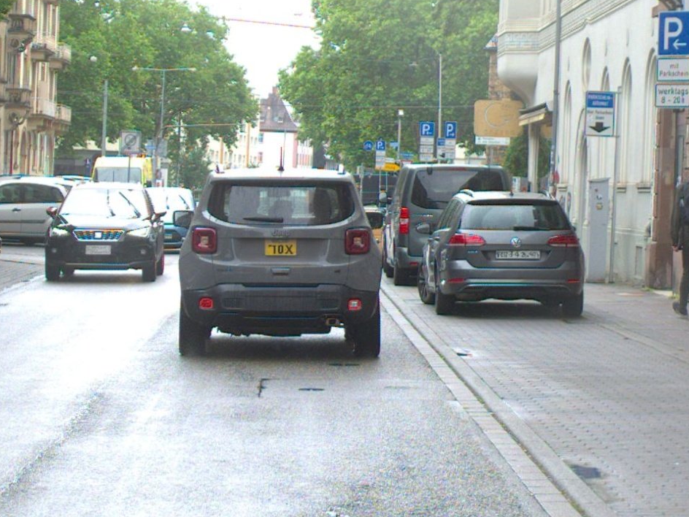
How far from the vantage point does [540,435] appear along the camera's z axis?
15.3m

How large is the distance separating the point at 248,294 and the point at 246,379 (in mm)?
2064

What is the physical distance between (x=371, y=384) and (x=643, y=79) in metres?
25.1

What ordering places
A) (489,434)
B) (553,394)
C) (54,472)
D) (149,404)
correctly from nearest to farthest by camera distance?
1. (54,472)
2. (489,434)
3. (149,404)
4. (553,394)

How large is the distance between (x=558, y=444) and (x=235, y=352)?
8139mm

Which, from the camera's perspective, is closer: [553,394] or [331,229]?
[553,394]

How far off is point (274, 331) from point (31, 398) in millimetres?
4745

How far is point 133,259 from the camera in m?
38.7

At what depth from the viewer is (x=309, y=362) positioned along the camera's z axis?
69.1ft

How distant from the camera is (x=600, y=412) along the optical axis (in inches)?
662

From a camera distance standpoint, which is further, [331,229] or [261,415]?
[331,229]

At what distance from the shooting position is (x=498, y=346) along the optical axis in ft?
77.3

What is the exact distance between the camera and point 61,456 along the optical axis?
45.1ft

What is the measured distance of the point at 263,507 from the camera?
11666 millimetres

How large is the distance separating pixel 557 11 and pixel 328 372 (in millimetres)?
38489

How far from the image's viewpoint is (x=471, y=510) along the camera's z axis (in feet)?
38.8

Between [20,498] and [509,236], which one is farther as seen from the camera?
[509,236]

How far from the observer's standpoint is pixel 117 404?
17.0m

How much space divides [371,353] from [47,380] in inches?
156

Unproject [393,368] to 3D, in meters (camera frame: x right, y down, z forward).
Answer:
(0.41, 0.92, 21.11)

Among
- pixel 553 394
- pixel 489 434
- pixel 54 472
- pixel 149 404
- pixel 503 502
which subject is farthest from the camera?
pixel 553 394

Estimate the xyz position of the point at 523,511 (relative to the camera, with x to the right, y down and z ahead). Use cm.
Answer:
(85, 119, 1190)

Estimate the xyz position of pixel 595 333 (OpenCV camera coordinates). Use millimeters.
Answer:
(2583, 768, 25859)
